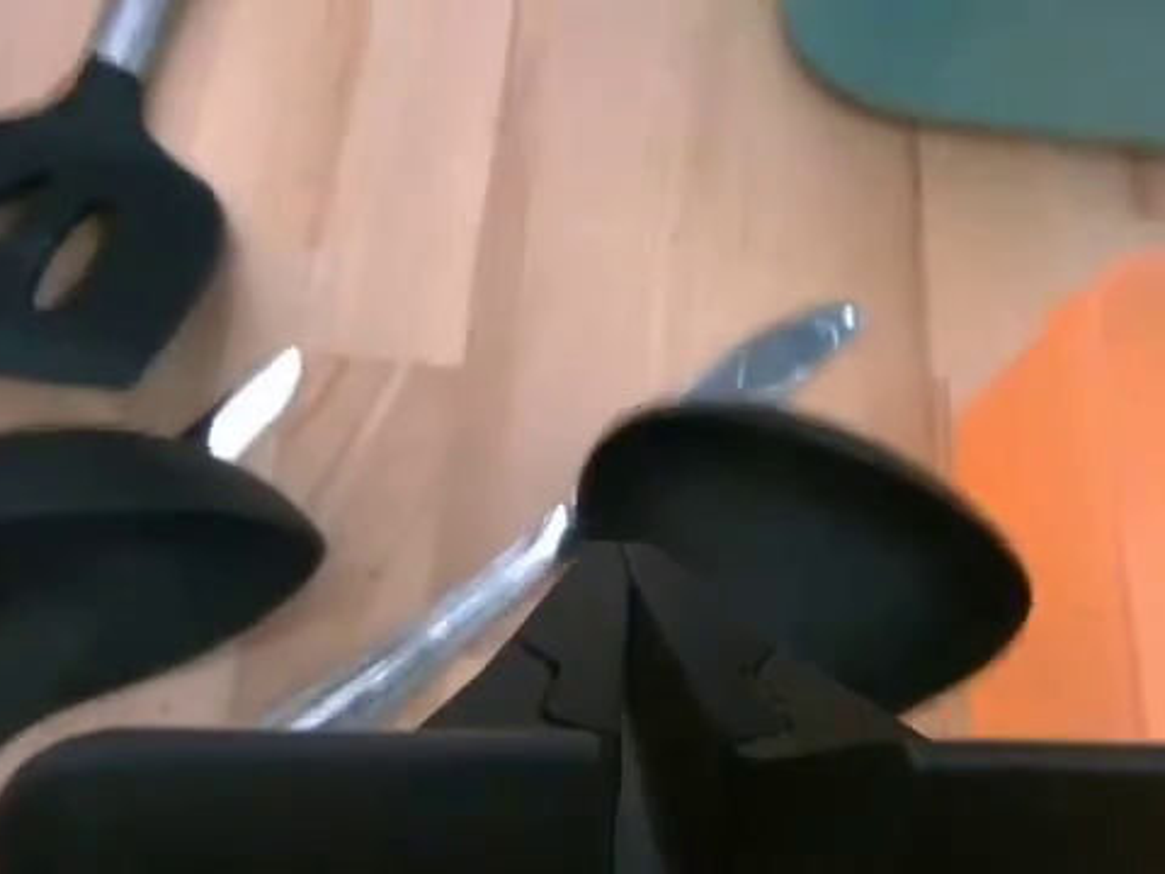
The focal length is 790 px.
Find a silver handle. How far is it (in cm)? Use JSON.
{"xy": [406, 651], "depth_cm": 19.8}
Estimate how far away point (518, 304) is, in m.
0.231
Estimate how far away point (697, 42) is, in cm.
26.4
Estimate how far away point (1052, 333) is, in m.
0.182
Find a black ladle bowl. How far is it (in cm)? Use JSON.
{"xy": [819, 547], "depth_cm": 16.8}
